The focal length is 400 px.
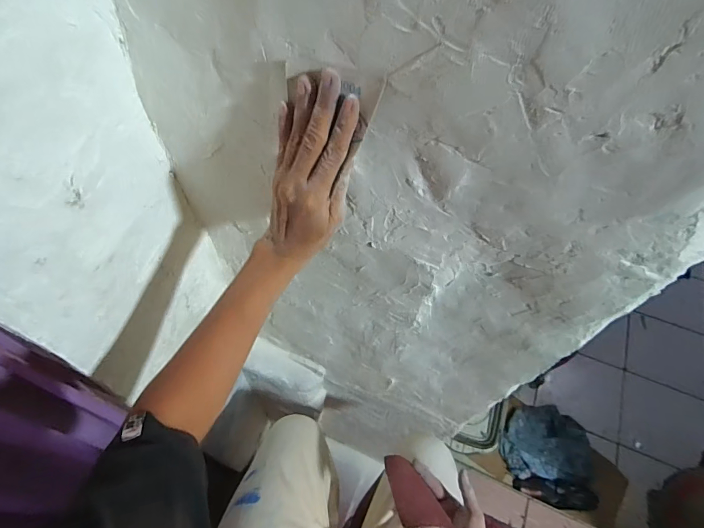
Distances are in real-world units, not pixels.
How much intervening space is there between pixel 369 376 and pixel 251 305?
40.8 centimetres

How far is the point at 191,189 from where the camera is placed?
1.540 feet

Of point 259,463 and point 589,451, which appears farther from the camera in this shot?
point 589,451

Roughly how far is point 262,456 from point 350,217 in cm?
48.2

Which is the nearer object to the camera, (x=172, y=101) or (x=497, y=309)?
(x=172, y=101)

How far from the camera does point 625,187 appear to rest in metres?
0.264

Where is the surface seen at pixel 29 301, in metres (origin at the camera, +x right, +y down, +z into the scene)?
(-0.275, 0.032, 0.315)

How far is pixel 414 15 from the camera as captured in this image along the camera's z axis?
0.226 m

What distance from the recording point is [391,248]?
0.408 metres

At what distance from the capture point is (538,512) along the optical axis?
51.75 inches

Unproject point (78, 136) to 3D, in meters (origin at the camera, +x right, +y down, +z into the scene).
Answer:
(-0.230, -0.106, 0.315)

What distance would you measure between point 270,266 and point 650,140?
287 mm

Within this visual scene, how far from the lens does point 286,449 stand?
64.3cm

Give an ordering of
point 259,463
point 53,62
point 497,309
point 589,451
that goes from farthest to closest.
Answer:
1. point 589,451
2. point 259,463
3. point 497,309
4. point 53,62

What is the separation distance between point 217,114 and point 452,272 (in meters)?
0.273

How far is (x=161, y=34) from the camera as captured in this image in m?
0.316

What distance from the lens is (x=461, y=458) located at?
4.888 ft

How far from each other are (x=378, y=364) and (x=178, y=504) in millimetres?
420

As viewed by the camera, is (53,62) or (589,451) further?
(589,451)

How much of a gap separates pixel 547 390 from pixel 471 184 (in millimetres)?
1604

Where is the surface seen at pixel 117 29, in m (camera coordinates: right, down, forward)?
(-0.197, -0.196, 0.319)

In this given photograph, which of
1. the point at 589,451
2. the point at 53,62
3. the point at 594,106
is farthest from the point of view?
the point at 589,451

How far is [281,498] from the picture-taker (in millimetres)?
583
